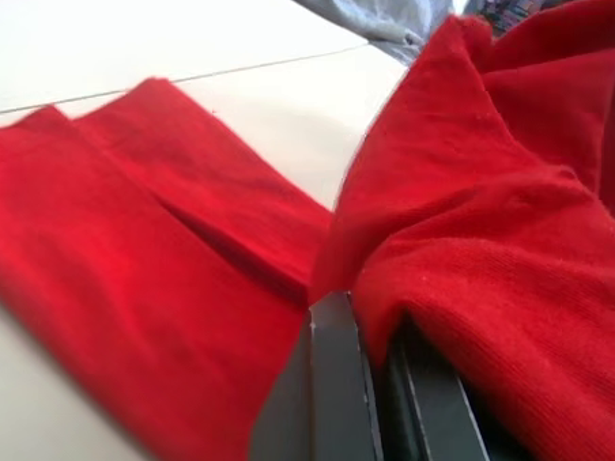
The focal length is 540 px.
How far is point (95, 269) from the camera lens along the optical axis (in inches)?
6.74

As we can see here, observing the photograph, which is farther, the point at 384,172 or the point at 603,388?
the point at 384,172

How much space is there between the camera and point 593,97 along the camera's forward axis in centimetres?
15.2

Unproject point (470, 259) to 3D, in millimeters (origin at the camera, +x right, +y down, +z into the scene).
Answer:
(24, 4, 81)

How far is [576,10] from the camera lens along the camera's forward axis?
0.522ft

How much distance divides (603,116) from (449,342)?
0.387 feet

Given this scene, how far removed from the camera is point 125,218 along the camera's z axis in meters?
0.20

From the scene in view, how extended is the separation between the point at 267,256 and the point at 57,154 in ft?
0.30

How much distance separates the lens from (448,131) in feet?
0.45

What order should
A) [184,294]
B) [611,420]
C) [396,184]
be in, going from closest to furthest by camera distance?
[611,420] → [396,184] → [184,294]

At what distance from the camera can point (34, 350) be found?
14.5cm

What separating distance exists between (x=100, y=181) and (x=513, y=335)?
17.9 centimetres

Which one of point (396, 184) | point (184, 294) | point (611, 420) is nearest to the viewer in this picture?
point (611, 420)

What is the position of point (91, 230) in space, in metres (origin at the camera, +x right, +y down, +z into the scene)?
(-0.075, 0.000, 0.185)

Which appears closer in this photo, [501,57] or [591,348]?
[591,348]

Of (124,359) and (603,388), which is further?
(124,359)

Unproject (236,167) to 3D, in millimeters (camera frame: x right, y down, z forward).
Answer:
(-34, -30, 259)

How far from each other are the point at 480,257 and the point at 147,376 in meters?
0.11

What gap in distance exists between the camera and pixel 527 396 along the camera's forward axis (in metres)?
0.06

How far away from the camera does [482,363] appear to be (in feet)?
0.21

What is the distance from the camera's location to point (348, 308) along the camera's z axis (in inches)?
3.13

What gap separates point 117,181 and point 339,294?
15.2cm
